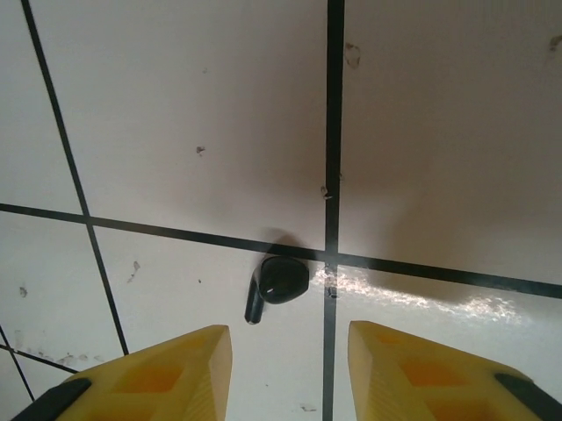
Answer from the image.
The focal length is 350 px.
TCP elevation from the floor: 2.3cm
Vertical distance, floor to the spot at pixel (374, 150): 0.0cm
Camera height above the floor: 9.0cm
